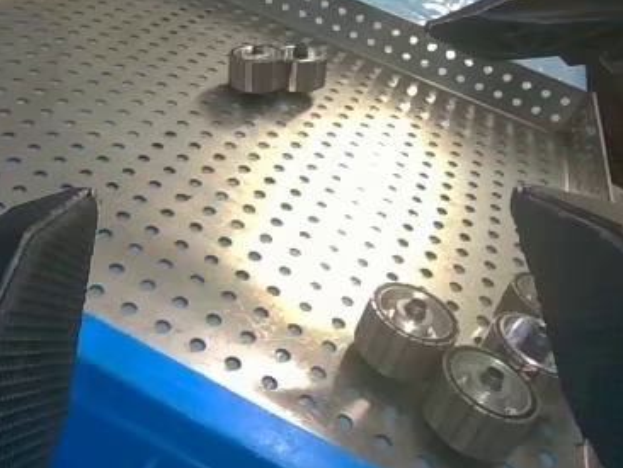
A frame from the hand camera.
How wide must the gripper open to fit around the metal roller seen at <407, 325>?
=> 3.1 cm
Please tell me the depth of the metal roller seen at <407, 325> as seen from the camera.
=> 25.0 cm
